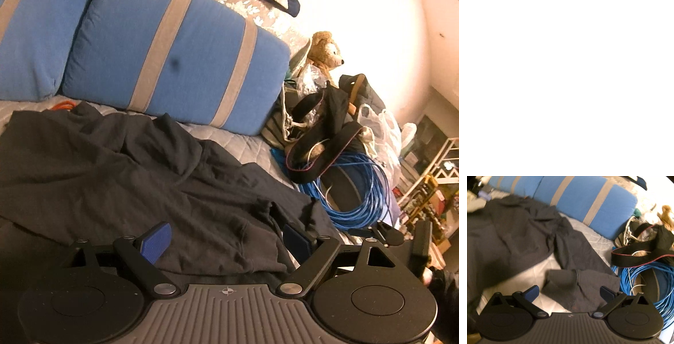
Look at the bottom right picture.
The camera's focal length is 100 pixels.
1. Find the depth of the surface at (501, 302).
6.3 cm.
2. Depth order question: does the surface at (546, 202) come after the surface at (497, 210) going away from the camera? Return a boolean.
True
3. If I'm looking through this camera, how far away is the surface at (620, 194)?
36.6 cm or so.
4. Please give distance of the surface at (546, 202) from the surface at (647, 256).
Looks like 60.4 cm.
